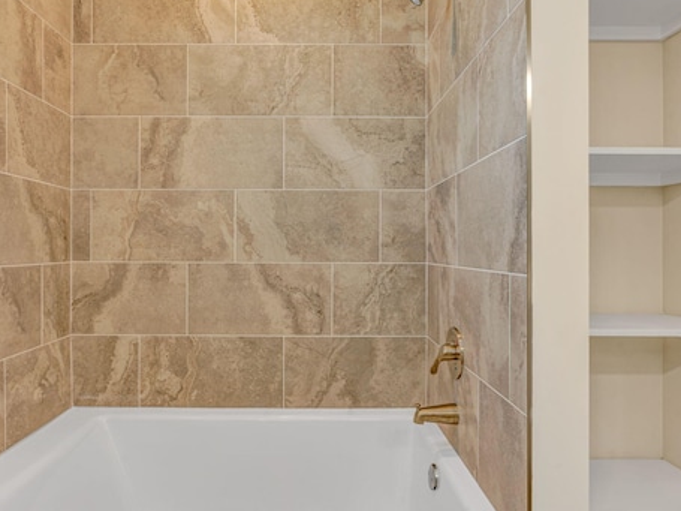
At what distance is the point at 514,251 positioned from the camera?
1.16 metres

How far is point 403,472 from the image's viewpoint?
1.95 m

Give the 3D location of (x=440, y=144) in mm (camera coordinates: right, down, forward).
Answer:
(312, -344, 1876)

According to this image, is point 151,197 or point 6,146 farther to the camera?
point 151,197

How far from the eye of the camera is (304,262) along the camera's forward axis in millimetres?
2132

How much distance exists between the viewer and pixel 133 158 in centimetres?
212

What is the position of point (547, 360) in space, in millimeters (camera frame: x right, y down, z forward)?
(370, 187, 1075)

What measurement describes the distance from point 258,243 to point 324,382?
54cm

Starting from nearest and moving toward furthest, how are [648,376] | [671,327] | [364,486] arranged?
[671,327], [648,376], [364,486]

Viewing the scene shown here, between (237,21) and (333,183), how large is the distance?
25.6 inches

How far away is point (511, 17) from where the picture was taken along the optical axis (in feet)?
3.87

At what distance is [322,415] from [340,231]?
64cm

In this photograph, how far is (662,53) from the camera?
1654mm

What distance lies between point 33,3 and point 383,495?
6.09 ft

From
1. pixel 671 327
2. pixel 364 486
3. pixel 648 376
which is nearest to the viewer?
pixel 671 327

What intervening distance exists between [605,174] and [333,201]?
36.1 inches

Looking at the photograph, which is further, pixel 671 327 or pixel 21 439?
pixel 21 439

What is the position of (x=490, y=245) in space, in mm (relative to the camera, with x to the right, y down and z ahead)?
(330, -23, 1325)

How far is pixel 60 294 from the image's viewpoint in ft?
6.75

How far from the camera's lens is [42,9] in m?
1.90

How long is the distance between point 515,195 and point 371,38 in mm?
1195

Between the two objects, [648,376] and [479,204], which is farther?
[648,376]

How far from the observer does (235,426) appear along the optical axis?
2.05m
